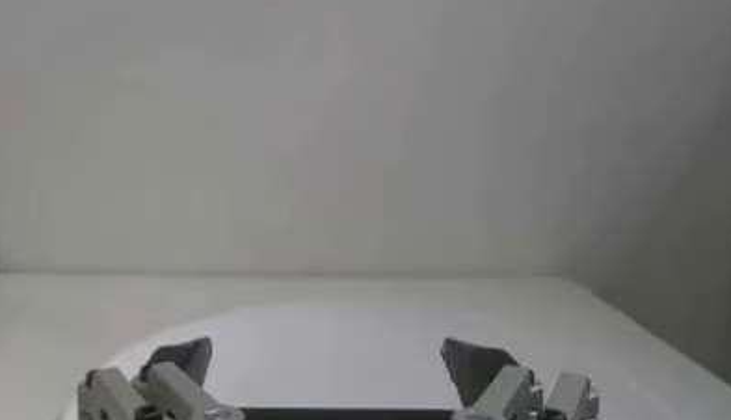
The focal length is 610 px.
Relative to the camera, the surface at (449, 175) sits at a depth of 27.0 in.
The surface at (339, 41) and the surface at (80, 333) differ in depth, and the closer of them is the surface at (80, 333).
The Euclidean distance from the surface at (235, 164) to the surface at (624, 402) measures 17.1 in.
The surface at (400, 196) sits 26.9 in from the camera.
